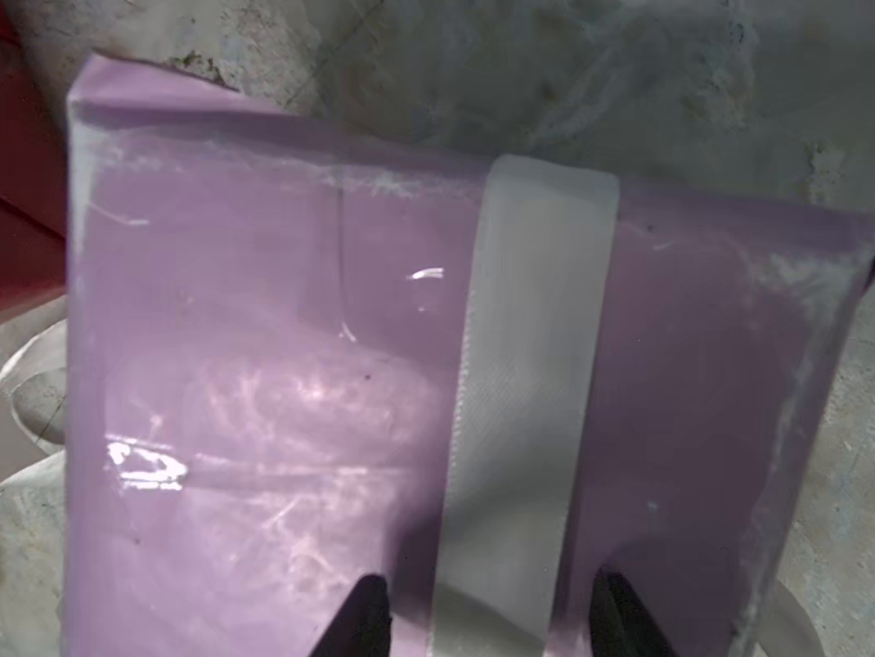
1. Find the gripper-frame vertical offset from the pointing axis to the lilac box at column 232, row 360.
Up by 0.035 meters
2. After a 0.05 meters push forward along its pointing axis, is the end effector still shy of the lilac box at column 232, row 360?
No
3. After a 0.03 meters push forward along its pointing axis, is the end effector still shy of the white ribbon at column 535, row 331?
No
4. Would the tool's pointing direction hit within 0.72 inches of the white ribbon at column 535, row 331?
No
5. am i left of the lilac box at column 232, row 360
No
